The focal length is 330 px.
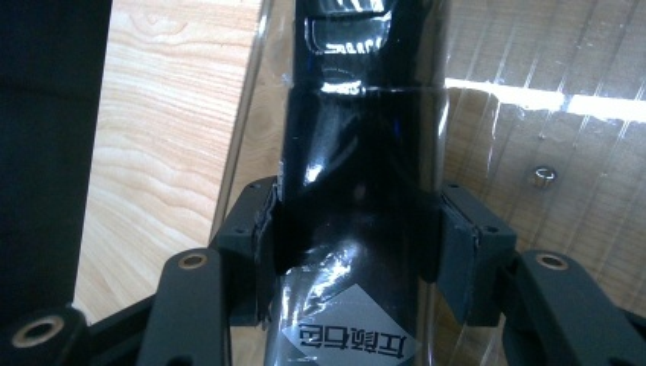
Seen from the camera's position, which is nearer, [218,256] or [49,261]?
[218,256]

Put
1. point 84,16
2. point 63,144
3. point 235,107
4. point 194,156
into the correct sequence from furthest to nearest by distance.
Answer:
point 63,144 > point 84,16 > point 194,156 > point 235,107

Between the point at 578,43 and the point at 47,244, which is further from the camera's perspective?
the point at 47,244

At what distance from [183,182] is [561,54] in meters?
0.217

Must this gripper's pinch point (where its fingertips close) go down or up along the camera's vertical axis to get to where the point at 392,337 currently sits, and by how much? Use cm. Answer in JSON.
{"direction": "down", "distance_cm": 2.9}

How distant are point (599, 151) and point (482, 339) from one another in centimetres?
8.1

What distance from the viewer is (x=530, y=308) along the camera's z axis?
0.196 feet

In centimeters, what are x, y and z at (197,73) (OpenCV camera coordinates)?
(-8.2, -7.2, 21.7)

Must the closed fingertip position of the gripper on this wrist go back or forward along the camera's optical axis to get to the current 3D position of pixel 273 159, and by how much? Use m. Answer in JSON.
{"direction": "forward", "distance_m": 0.074}

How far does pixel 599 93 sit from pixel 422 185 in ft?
0.266

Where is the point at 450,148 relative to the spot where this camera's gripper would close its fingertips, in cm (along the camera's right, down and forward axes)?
(4.3, -2.0, 2.2)

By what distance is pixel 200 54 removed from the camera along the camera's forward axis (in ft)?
0.705

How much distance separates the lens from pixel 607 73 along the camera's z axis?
108mm

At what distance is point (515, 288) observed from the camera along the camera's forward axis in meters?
0.067

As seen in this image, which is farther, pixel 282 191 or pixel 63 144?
pixel 63 144

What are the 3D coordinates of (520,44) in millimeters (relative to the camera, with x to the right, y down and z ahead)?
(72, -50, 120)

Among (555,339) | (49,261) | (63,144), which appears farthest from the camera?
(49,261)

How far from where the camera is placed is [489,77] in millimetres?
126

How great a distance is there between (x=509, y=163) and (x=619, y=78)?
0.041 metres

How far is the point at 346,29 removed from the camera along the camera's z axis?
7.3 centimetres

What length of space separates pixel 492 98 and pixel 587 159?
3.8cm

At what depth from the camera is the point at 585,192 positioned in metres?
0.112

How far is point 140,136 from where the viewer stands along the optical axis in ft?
0.840

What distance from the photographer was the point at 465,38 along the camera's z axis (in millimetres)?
130

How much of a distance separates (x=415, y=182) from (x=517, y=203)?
0.070 meters

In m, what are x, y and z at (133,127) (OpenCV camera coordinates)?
(-0.150, -0.044, 0.262)

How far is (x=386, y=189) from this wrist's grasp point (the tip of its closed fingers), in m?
0.038
